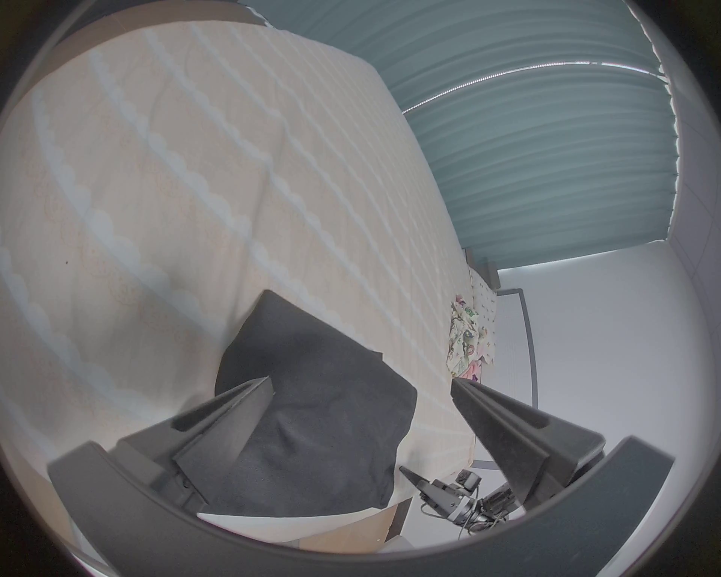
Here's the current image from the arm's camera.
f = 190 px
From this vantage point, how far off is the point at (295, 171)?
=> approximately 206 millimetres
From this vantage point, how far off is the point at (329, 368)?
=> approximately 182 millimetres
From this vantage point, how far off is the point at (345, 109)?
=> approximately 331 millimetres
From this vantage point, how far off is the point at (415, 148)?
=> approximately 822 millimetres
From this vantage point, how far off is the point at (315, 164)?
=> approximately 235 millimetres
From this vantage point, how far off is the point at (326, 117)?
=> approximately 273 millimetres
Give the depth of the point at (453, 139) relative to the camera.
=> approximately 1073 millimetres
